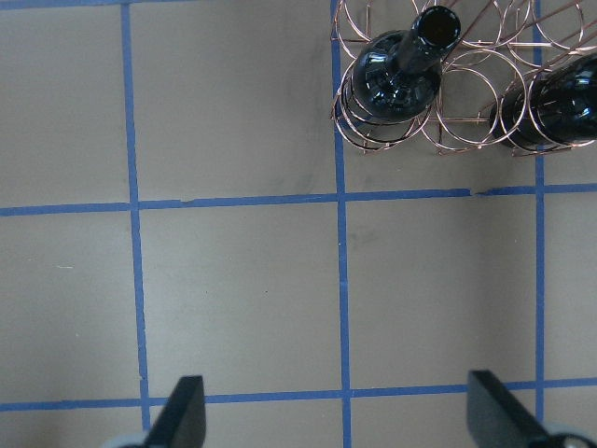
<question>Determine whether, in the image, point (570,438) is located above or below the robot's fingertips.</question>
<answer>Below</answer>
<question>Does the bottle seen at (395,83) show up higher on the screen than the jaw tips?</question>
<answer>Yes</answer>
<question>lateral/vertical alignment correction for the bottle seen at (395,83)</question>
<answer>Right 5.8 cm, up 14.8 cm</answer>
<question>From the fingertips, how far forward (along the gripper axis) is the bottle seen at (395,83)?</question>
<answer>17.9 cm</answer>
